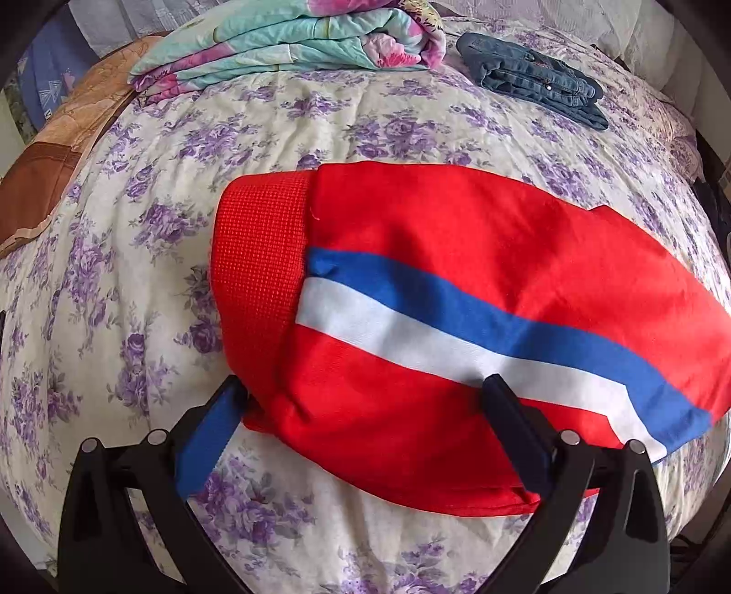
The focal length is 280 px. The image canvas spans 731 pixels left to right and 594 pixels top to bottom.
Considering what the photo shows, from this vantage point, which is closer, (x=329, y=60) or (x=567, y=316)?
(x=567, y=316)

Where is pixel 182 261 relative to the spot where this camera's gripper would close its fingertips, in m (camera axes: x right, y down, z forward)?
(-0.105, -0.058, 0.008)

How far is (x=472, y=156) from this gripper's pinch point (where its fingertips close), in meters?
0.164

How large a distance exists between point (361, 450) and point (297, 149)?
0.626ft

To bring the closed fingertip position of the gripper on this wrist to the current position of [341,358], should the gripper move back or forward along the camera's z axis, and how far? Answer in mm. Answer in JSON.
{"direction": "back", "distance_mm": 41}

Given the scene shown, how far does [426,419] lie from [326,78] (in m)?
0.326

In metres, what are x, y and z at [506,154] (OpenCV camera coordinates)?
(0.114, -0.116, 0.179)

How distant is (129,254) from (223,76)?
0.936 feet

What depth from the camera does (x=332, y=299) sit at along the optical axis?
91mm

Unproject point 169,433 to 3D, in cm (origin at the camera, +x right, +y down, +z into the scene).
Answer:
(-5.9, 4.0, 6.3)

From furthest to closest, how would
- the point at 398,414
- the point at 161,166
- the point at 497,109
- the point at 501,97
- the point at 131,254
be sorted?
the point at 501,97 > the point at 497,109 > the point at 161,166 > the point at 131,254 > the point at 398,414

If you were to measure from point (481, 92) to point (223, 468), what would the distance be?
0.415 metres

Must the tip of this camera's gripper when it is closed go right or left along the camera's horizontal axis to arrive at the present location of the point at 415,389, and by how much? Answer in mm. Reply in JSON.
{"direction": "right", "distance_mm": 19}

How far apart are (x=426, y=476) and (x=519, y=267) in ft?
0.308

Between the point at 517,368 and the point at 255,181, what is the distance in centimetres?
13.4

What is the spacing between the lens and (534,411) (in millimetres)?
75

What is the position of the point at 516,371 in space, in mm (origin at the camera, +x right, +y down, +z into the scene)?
(65, 30, 104)

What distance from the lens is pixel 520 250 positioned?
0.364 feet

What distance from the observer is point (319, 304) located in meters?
0.091

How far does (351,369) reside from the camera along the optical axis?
91 millimetres

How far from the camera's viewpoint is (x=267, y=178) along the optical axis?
10.3 centimetres

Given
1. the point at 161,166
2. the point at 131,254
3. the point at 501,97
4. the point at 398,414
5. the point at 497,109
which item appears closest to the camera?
the point at 398,414

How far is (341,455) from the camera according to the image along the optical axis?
0.088m

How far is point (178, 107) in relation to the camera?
23.1 cm

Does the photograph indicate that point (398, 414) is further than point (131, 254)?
No

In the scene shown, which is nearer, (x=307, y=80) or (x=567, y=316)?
(x=567, y=316)

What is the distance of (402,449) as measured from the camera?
89 millimetres
